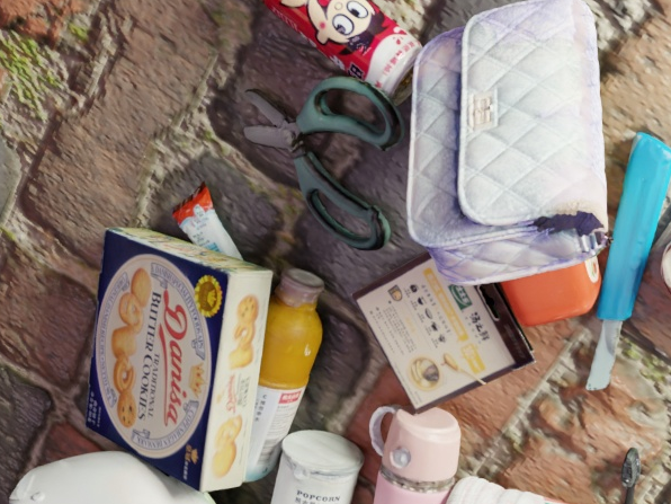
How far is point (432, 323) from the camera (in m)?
0.786
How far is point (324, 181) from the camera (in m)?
0.819
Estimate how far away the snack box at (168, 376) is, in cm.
86.2
